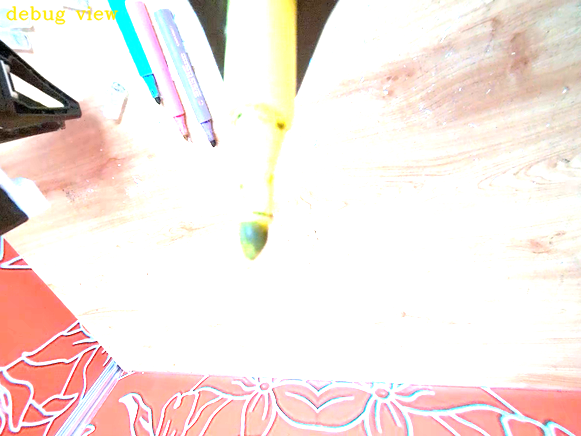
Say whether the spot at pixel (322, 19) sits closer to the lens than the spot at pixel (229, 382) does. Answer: Yep
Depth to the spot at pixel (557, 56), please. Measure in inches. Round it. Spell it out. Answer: Eight inches
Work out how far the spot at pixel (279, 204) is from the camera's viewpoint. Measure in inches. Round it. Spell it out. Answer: Twelve inches
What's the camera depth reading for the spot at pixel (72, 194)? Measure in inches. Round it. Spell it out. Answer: Fourteen inches
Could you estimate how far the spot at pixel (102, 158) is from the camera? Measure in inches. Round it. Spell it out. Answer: Twelve inches
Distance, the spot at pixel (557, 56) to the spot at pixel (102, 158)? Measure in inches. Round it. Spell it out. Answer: Eighteen inches
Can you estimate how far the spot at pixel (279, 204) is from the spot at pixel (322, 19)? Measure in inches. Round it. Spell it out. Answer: Nine inches
